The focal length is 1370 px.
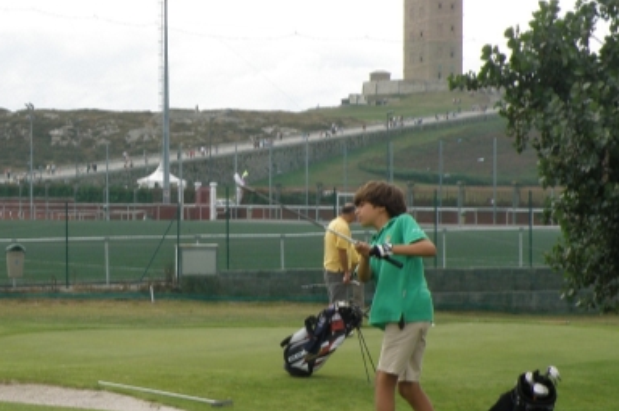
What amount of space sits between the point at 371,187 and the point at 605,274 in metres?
11.6

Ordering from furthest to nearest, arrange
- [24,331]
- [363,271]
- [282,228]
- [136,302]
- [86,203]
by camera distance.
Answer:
[86,203]
[282,228]
[136,302]
[24,331]
[363,271]

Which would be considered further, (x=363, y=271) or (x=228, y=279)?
(x=228, y=279)

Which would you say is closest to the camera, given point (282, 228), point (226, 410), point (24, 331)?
point (226, 410)

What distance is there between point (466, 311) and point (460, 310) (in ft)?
0.59

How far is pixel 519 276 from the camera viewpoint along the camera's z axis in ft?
126

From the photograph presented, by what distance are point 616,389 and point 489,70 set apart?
21.3 ft

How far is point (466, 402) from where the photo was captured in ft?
44.8

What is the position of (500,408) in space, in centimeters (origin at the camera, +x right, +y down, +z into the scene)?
(93, 100, 676)

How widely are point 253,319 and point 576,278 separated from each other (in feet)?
36.6

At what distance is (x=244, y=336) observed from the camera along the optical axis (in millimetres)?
19361

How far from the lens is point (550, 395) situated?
6.50 metres

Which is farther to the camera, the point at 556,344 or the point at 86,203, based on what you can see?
the point at 86,203

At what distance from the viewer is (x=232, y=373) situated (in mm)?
14433

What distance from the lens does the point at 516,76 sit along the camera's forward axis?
20157mm

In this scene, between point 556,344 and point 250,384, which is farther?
point 556,344

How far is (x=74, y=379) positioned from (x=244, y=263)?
31758 millimetres

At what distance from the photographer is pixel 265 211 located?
2974 inches

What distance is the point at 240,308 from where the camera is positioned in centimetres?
3312

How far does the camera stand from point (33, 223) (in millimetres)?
68903

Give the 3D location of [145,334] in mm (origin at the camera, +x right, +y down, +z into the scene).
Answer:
(-2396, 1889, 20018)

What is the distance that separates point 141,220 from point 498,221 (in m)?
19.2

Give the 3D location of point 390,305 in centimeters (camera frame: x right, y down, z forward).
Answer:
(47, 58, 793)
